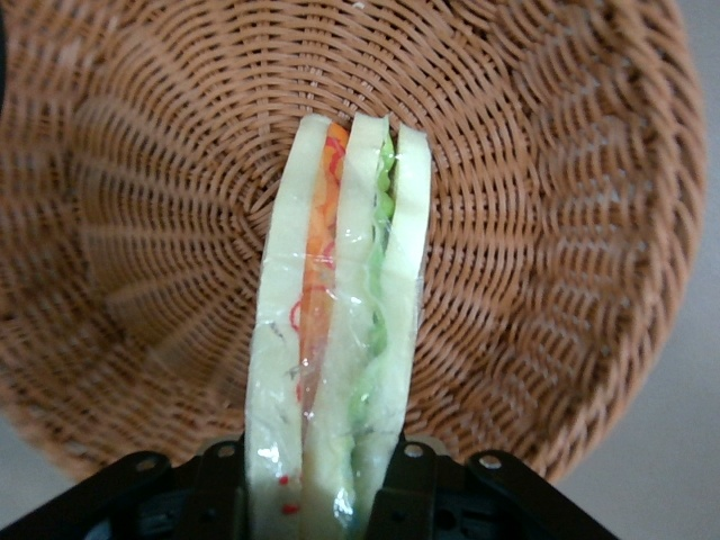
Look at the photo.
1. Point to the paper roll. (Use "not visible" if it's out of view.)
not visible
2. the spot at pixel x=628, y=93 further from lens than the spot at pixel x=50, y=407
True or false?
False.
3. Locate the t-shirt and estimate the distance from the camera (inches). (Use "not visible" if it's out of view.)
not visible
